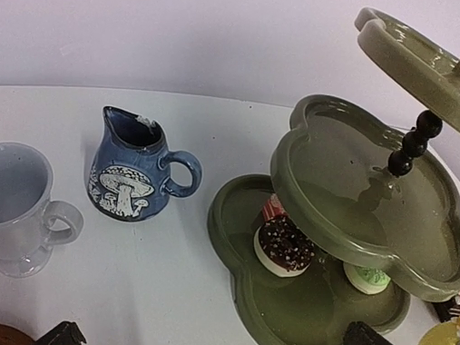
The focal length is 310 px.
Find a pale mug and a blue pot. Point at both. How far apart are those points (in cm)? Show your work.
Pale mug: pixel (0, 187), depth ≈ 22.1 cm
Blue pot: pixel (131, 185), depth ≈ 28.7 cm
Gap across the image ≈ 10.4 cm
Depth gap = 28.7 − 22.1 = 6.6 cm
Distance = √(gap across the image² + depth gap²) = √(10.4² + 6.6²) = 12.3 cm
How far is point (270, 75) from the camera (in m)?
0.560
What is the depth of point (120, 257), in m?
0.283
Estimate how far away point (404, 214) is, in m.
0.236
